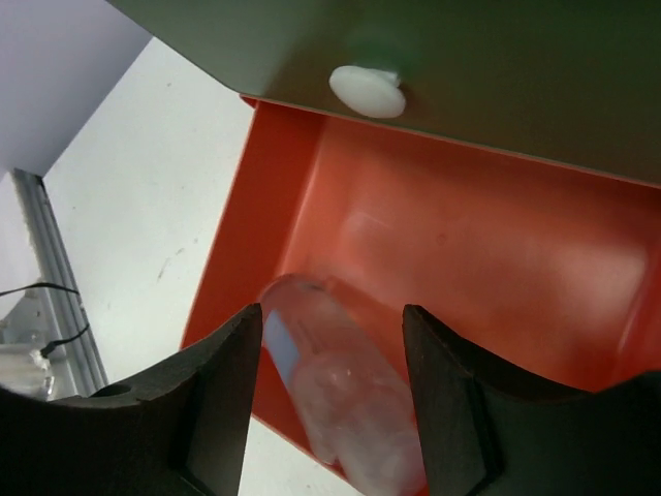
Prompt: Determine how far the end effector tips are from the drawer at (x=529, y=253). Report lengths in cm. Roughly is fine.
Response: ~10 centimeters

